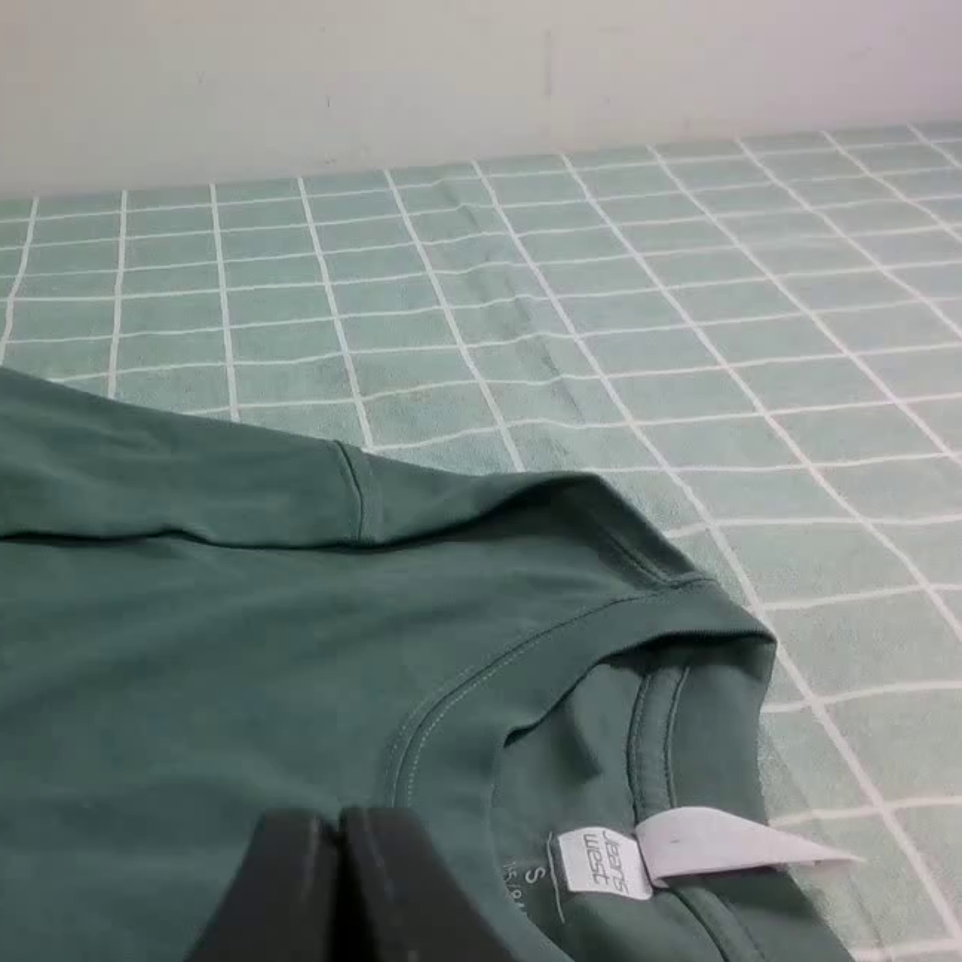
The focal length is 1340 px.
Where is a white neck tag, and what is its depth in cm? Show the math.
Location: (606, 860)
Edge pixels: (554, 856), (643, 866)
Size in the image = √((643 − 554)² + (866 − 856)²) = 90 px
Real size ≈ 2.1 cm
Depth = focal length × real size / size in the image = 1340 × 2.1 / 90 = 31.3 cm
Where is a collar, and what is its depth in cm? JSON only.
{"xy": [504, 682], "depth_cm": 37.1}
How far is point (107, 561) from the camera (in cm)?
43.5
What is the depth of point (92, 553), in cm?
43.9
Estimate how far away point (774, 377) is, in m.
0.508
